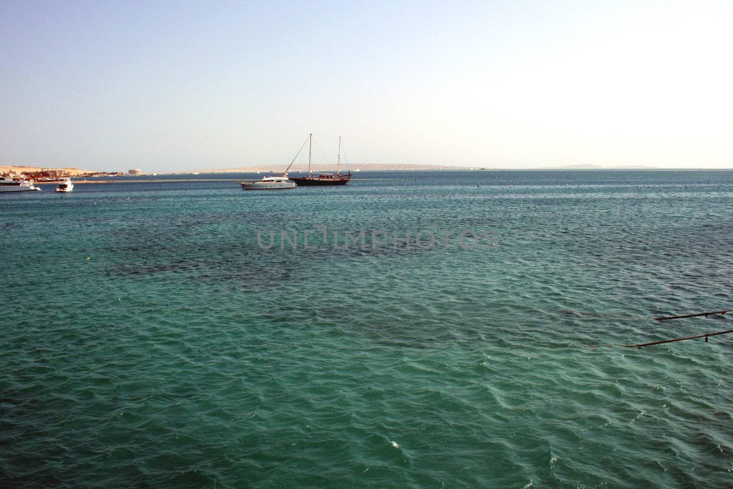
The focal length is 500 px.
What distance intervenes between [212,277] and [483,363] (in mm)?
17832

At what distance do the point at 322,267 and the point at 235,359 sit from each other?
583 inches

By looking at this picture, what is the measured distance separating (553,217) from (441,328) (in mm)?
48100

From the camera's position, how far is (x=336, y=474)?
994 cm

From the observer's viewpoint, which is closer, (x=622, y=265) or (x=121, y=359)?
(x=121, y=359)

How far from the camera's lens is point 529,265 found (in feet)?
99.0

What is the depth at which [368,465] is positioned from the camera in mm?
10191

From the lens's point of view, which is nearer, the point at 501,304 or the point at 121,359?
the point at 121,359

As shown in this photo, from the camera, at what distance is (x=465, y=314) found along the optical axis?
20.1 m

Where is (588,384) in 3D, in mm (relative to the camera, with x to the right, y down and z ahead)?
(5986, 3765, 13427)

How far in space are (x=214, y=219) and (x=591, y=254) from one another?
45.3 meters

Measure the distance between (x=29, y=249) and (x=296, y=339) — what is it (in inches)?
1258

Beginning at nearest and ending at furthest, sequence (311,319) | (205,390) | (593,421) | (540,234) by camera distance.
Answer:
(593,421), (205,390), (311,319), (540,234)

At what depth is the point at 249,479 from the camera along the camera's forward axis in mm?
9784

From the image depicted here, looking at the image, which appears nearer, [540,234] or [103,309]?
[103,309]

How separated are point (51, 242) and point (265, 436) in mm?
40154

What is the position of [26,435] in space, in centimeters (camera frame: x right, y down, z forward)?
(-757, 426, 1137)

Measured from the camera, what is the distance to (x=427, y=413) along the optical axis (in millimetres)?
12144

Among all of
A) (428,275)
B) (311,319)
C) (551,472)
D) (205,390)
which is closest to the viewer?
(551,472)

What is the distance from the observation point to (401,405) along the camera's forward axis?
12.6 m

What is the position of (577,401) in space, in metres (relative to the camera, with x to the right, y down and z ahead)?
(5.31, 3.95, 12.54)

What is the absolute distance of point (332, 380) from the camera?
14164mm

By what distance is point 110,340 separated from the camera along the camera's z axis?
17757mm
